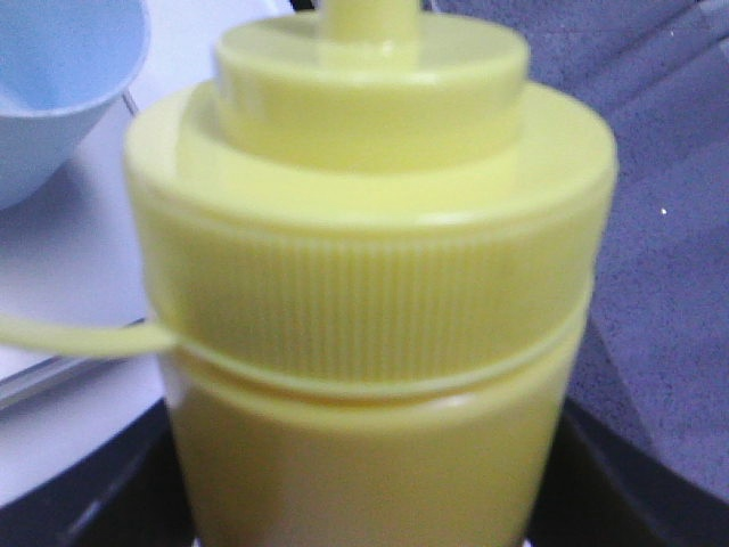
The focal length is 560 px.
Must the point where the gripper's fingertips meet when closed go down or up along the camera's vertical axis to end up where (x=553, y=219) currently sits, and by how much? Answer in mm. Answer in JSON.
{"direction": "up", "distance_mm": 39}

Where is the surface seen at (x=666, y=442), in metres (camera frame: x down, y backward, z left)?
(0.101, -0.313, -0.169)

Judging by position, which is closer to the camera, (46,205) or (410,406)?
(410,406)

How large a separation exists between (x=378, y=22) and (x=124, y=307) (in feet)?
0.586

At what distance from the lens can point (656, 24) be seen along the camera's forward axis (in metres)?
0.576

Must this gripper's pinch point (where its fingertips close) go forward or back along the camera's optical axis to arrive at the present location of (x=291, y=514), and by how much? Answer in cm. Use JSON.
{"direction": "back", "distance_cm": 4.9}

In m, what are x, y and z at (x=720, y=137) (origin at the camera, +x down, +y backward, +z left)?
(-0.127, -0.586, -0.373)

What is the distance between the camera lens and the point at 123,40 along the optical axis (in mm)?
159

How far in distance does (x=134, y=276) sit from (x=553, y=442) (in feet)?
0.579

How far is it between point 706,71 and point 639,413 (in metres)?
0.511

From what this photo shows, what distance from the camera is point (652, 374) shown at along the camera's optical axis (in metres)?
0.326

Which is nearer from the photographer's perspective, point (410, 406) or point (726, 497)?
point (410, 406)

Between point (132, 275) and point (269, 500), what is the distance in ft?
0.552

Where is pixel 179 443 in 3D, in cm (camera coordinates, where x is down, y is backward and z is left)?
(2.5, -7.8, 2.5)

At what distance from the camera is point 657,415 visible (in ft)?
1.037

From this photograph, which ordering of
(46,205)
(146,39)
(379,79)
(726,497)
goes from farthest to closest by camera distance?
(726,497)
(46,205)
(146,39)
(379,79)

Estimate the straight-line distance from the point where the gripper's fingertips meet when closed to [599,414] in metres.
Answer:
0.250

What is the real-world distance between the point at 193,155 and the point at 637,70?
51.8 cm

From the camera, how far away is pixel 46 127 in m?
0.136

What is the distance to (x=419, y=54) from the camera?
0.066 meters

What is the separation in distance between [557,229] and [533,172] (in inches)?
2.42

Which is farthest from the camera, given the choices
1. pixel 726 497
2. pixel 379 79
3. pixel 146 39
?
pixel 726 497

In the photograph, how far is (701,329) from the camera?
0.393 meters

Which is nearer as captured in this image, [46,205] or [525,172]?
[525,172]

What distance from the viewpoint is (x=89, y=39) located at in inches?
6.67

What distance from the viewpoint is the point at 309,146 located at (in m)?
0.060

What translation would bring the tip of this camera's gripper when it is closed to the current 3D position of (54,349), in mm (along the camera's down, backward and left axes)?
(-2, -72, 105)
